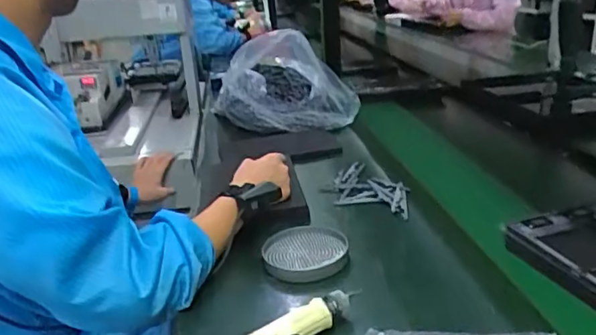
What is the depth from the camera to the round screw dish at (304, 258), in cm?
72.0
